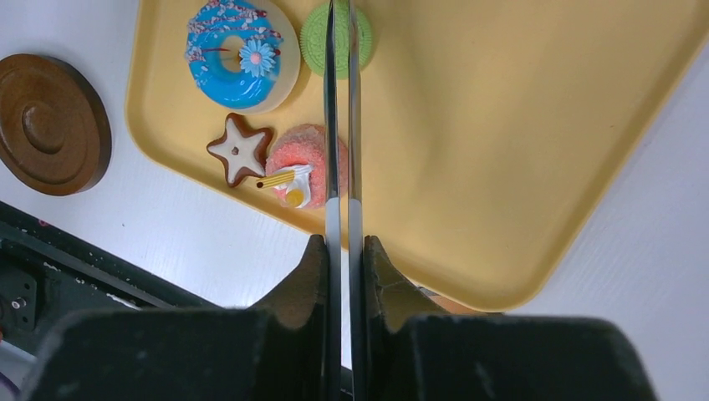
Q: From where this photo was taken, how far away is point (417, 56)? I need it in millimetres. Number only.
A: 214
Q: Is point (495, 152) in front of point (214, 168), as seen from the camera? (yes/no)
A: yes
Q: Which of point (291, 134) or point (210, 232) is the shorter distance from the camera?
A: point (291, 134)
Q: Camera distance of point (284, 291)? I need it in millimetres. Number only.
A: 89
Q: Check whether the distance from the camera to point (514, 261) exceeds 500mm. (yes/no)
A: no
